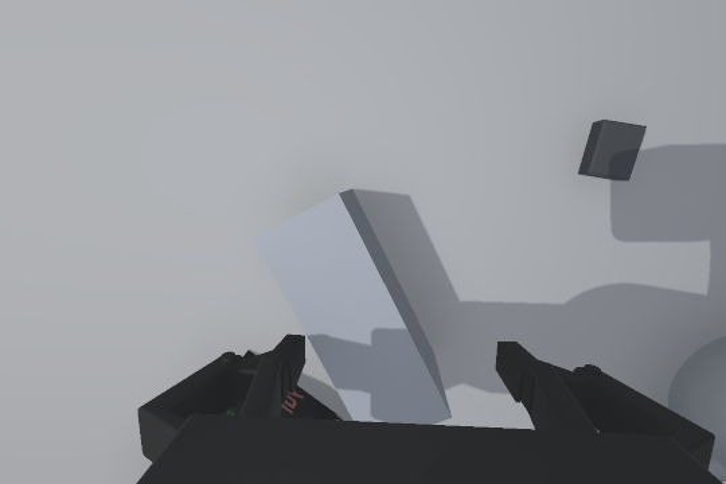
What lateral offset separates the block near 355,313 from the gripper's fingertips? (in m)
0.018 meters to the left

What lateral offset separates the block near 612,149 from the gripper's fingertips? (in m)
0.100 meters to the right

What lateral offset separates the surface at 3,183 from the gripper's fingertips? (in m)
0.228 meters to the left

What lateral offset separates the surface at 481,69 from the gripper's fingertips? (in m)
0.041 meters to the right

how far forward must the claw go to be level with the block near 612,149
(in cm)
About 4.1 centimeters

